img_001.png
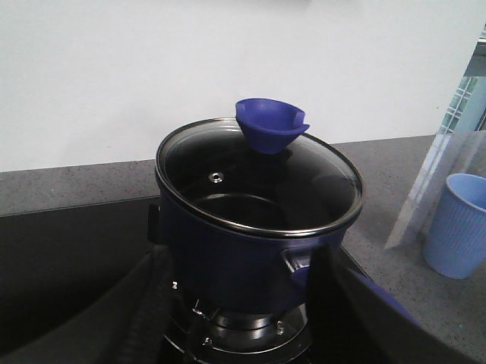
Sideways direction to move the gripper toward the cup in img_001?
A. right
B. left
A. right

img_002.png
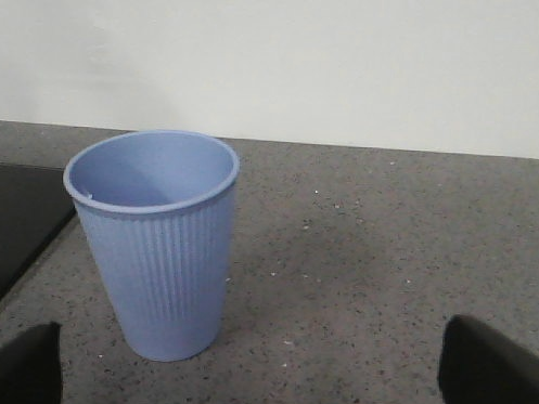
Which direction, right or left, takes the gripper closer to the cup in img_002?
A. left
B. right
A. left

